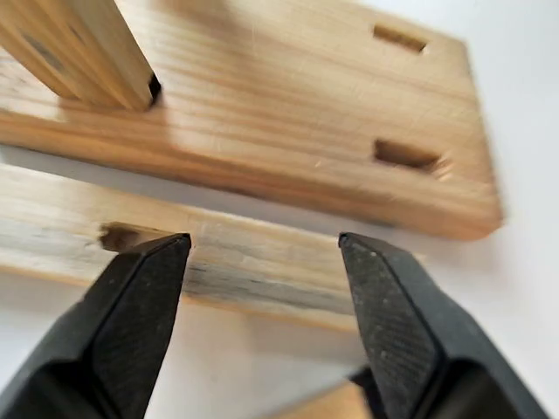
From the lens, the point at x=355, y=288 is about 3 in away.
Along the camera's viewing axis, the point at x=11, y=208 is 4 in out.
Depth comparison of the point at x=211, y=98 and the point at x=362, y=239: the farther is the point at x=211, y=98.
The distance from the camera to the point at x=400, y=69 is 6 in.
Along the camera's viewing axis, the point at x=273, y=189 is 5 in out.
